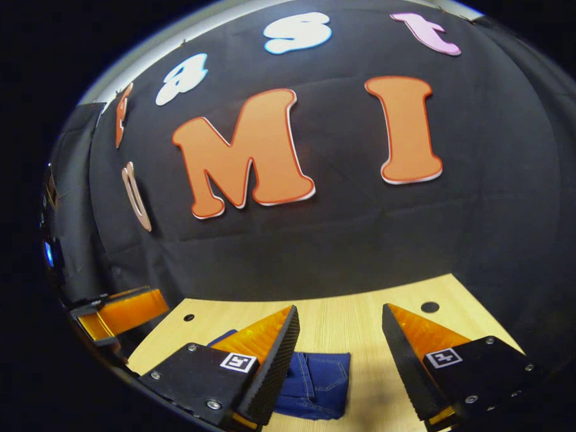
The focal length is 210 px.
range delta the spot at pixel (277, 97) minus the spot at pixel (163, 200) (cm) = -20
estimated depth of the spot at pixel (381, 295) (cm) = 53
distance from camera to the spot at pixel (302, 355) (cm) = 37
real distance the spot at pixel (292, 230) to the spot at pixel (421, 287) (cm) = 45
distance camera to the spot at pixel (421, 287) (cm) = 49
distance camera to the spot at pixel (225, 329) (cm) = 58
